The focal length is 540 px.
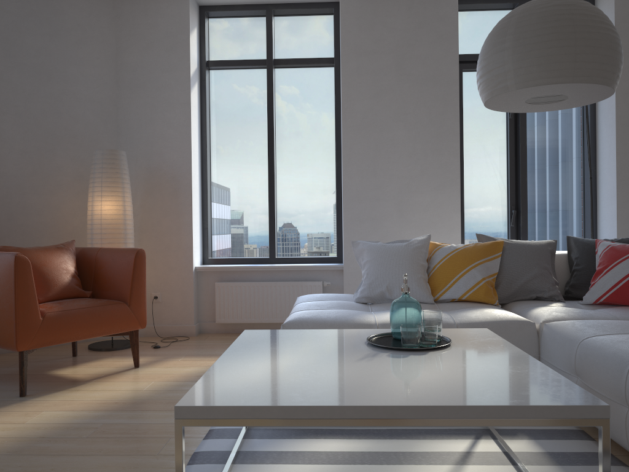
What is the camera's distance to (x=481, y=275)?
11.1 ft

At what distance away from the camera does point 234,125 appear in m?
5.17

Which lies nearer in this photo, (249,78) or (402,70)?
(402,70)

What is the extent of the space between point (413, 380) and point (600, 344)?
1.10 metres

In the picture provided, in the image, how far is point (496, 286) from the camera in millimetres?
3461

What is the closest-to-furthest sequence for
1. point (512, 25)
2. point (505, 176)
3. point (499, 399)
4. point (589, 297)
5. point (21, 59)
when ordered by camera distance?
point (499, 399)
point (512, 25)
point (589, 297)
point (21, 59)
point (505, 176)

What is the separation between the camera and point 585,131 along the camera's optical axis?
5021 mm

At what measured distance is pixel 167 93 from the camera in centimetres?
471

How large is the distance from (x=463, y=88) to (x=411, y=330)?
3682mm

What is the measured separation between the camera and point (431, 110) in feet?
15.2

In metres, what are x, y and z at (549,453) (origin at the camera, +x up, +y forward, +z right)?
(-0.84, 2.11, 0.91)

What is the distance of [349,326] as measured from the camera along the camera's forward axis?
9.36ft

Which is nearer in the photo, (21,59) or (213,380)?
(213,380)

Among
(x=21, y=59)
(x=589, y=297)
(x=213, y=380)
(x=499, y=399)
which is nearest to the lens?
(x=499, y=399)

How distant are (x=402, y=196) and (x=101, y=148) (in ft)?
8.52

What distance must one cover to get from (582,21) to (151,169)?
358 centimetres

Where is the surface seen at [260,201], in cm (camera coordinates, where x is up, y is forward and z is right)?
(32, 516, -51)

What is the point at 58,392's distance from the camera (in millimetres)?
3079

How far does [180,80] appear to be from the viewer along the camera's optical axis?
15.5 ft

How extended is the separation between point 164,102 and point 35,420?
2934 millimetres

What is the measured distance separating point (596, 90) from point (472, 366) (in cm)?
134

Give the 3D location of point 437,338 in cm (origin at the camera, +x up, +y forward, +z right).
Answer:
(-40, 214, 48)

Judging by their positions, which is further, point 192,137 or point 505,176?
point 505,176
